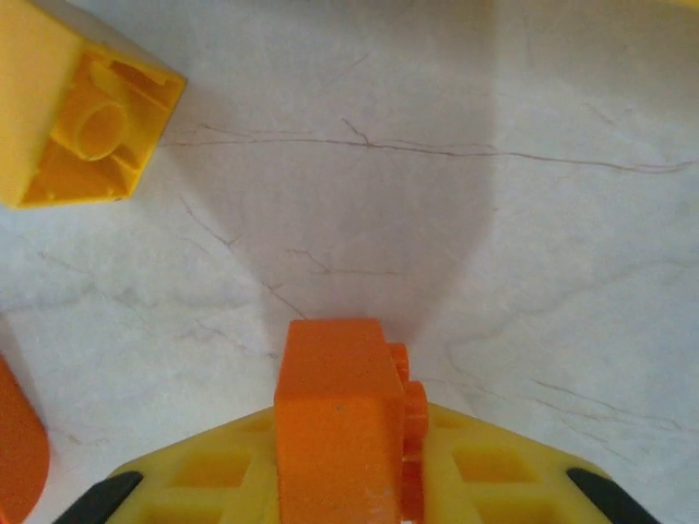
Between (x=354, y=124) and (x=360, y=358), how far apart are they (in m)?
0.05

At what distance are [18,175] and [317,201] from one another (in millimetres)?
54

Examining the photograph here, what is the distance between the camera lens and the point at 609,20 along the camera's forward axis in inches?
3.08

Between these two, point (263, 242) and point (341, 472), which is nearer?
point (341, 472)

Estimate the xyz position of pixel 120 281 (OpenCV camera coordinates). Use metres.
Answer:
(-0.056, 0.004, 0.107)

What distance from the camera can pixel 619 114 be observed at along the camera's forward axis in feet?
0.27

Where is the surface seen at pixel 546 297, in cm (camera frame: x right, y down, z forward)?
(4.3, 0.7, 9.1)

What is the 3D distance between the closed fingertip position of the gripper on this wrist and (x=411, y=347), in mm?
22

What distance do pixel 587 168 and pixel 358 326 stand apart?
56 millimetres

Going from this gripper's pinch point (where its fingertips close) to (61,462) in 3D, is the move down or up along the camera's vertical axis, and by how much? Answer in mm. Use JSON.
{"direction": "down", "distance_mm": 23}

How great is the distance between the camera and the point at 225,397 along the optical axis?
0.11 meters

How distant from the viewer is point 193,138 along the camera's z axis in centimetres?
9.6

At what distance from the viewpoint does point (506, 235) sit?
0.09 m

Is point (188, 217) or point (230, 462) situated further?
point (188, 217)

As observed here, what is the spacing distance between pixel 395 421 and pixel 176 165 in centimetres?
7.4

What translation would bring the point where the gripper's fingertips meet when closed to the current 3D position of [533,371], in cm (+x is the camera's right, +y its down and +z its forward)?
(4.0, -1.1, 0.2)

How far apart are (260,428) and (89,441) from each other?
73 millimetres

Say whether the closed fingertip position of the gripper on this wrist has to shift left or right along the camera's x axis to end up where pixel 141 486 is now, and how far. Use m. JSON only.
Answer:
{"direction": "left", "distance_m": 0.030}

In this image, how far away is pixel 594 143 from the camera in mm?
83

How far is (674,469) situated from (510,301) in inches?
2.07

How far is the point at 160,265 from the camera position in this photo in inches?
4.11

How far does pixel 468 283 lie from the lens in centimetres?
9.3

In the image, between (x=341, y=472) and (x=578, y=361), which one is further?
(x=578, y=361)

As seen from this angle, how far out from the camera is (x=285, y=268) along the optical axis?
0.325 ft

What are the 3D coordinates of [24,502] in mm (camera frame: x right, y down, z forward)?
(-83, 62, 111)
